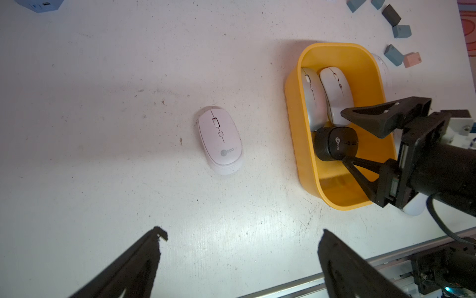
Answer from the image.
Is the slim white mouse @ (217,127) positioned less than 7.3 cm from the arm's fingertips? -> No
